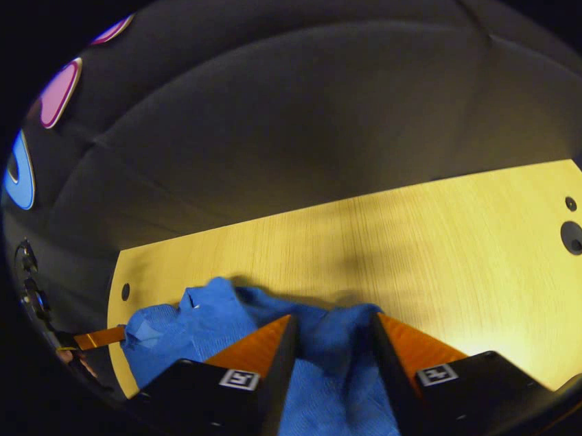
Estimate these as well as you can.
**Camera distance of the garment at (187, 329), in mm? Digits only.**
255

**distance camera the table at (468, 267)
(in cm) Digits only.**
16.5

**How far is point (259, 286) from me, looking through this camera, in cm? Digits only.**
26.6

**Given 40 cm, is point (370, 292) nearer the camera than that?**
Yes.

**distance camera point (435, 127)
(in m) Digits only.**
0.153

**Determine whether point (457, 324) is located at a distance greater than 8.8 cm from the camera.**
Yes.

